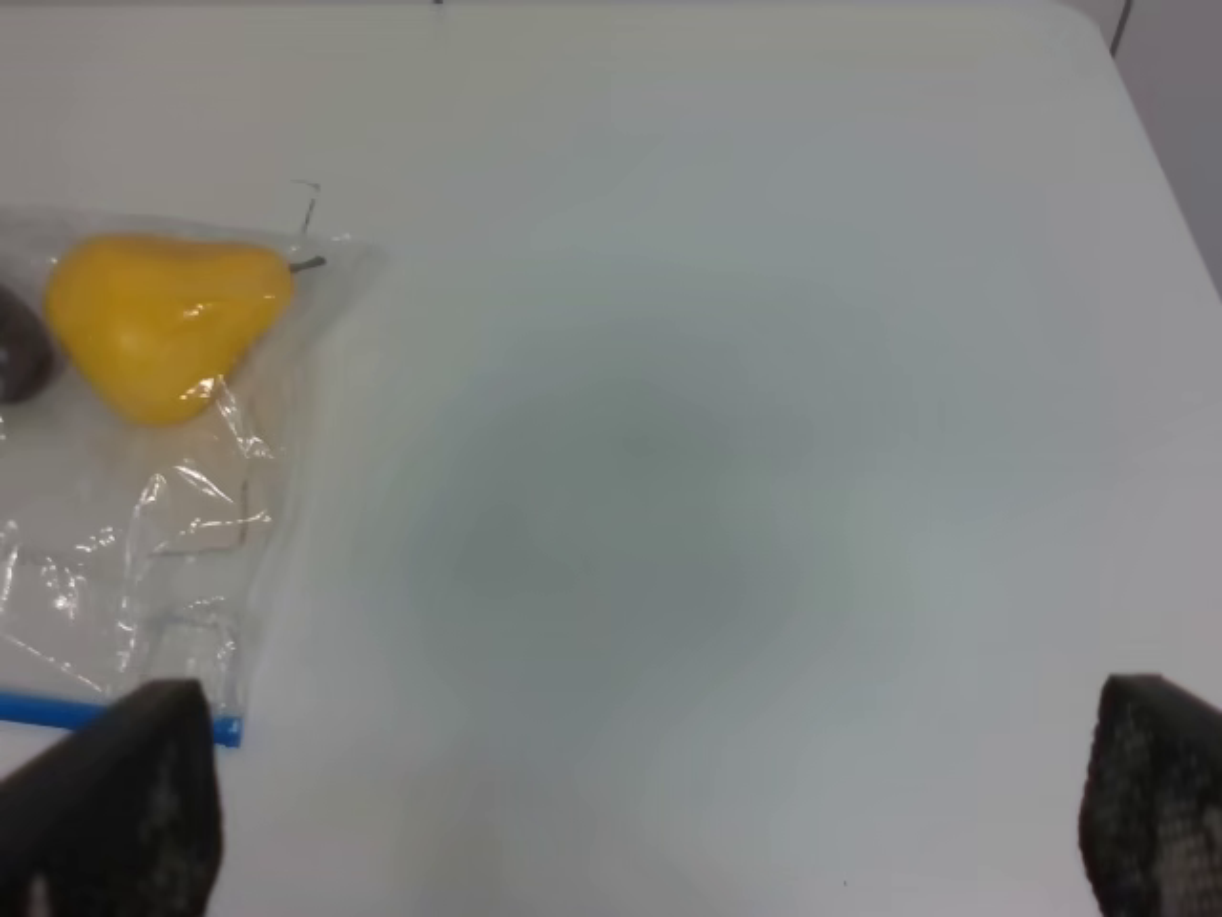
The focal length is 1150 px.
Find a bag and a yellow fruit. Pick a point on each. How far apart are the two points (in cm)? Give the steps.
Bag: at (155, 554), depth: about 45.9 cm
Yellow fruit: at (163, 316), depth: about 46.5 cm
Difference in the image plane: about 9.5 cm
Depth difference = 46.5 - 45.9 = 0.6 cm
Straight-line distance = sqrt(difference in the image plane^2 + depth difference^2) = sqrt(9.5^2 + 0.6^2) = 9.5 cm
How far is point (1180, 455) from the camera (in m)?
0.46
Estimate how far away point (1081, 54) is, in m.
0.64
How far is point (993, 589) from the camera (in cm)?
42.7
